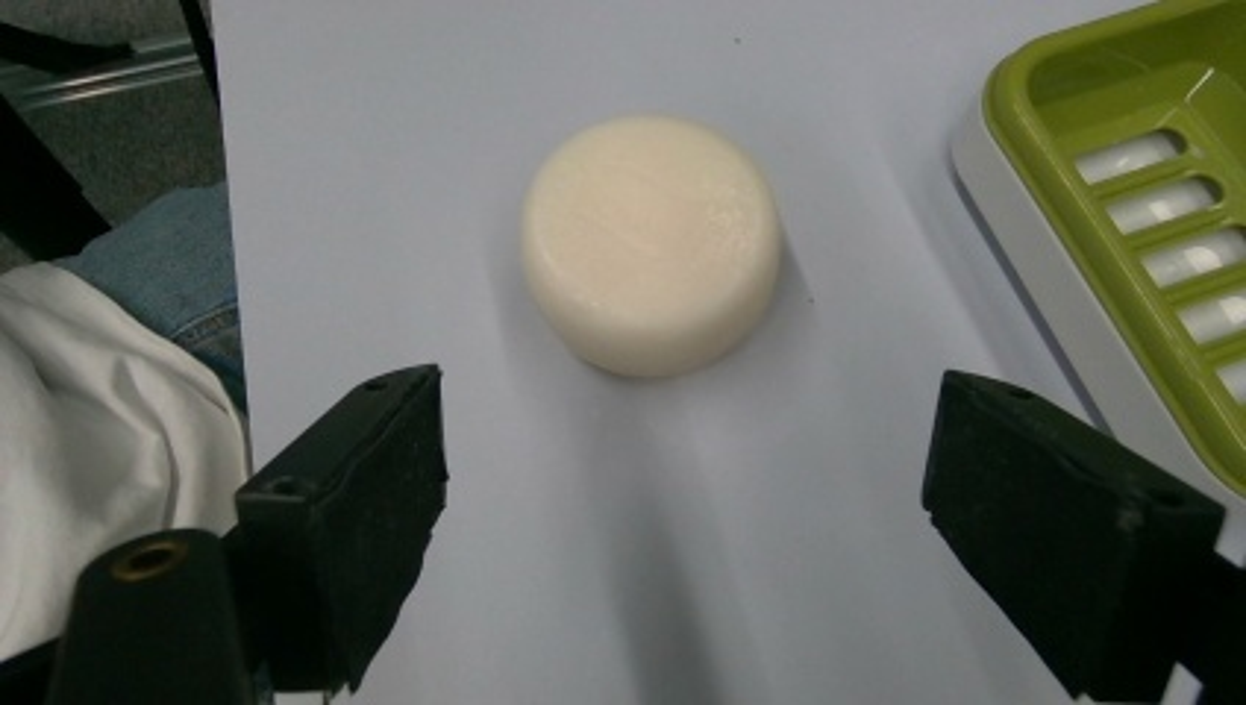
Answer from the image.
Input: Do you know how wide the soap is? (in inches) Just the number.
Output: 2.4
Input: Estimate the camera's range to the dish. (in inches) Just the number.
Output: 7.3
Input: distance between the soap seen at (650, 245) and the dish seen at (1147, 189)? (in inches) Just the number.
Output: 6.0
